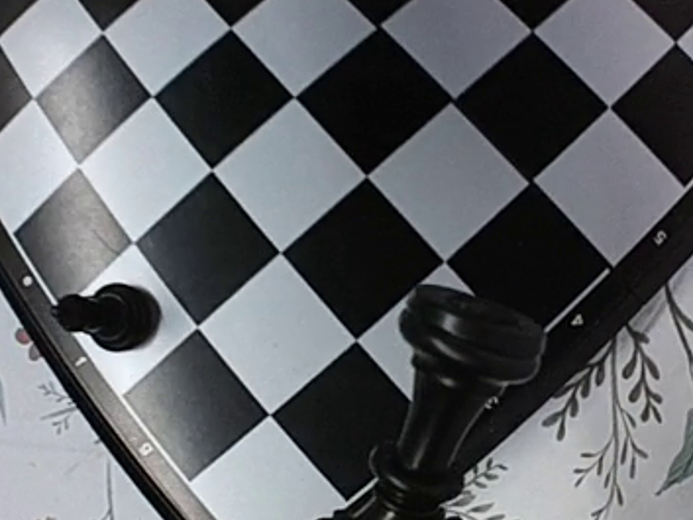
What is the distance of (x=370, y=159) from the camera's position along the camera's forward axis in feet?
0.599

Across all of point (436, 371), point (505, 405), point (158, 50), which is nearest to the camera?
point (436, 371)

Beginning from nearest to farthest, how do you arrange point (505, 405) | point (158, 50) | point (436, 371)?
point (436, 371) → point (505, 405) → point (158, 50)

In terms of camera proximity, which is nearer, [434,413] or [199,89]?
[434,413]

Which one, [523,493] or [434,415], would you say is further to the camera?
[523,493]

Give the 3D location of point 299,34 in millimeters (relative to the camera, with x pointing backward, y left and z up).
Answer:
(-189, 14, 66)

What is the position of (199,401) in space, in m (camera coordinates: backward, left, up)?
(-0.182, 0.041, -0.040)

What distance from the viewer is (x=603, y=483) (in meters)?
0.181

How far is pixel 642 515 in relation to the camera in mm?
178

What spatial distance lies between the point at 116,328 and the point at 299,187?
6.4 cm

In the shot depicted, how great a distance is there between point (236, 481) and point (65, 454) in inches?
2.62

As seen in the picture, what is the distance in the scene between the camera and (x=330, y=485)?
17.5 cm

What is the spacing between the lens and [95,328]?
0.542 ft

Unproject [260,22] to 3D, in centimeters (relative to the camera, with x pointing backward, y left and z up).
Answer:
(-19.1, 2.6, 7.1)

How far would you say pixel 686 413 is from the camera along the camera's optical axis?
17.9cm

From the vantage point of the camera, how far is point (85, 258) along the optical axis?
19.0 centimetres

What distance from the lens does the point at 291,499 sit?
17.6 cm

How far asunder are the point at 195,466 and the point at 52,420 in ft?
0.198

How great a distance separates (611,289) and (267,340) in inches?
3.70

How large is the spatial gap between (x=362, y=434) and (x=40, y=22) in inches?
6.63

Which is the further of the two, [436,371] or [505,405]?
[505,405]

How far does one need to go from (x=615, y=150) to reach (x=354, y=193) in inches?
2.91

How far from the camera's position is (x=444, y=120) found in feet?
0.594
